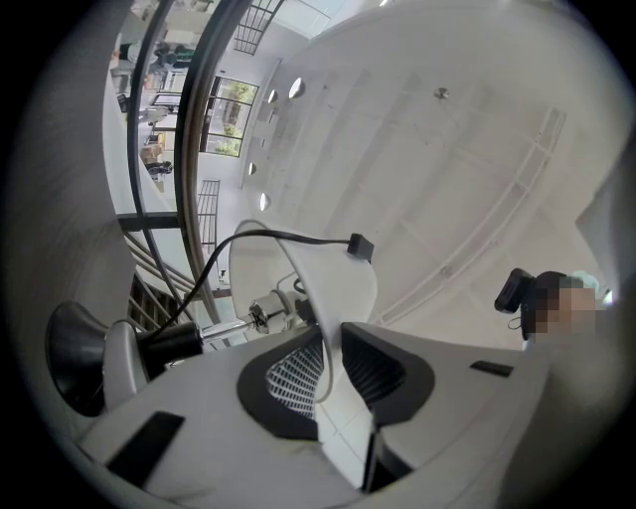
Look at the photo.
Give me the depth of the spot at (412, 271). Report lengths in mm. About 2232 mm from the camera.
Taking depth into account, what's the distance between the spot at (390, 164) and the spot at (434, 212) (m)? It comes to 1.155 m.
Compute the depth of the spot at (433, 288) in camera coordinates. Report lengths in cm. That's 192.5 cm.
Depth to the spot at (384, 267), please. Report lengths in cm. Depth: 268.4 cm.
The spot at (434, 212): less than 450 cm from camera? yep
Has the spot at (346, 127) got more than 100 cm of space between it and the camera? yep
